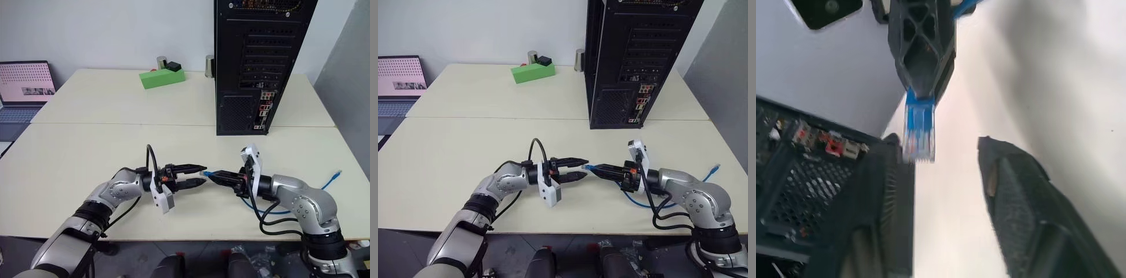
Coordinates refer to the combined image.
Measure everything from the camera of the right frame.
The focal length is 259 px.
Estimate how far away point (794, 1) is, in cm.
14.1
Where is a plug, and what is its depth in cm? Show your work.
Position in the image: (920, 134)
Opposite edges: (904, 125), (934, 125)
Apparent span = 934 - 904 = 30 px
Real span ≈ 1.1 cm
Distance = focal length × real span / apparent span = 259 × 1.1 / 30 = 9.5 cm
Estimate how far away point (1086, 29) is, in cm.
17.0
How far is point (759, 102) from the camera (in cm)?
35.4
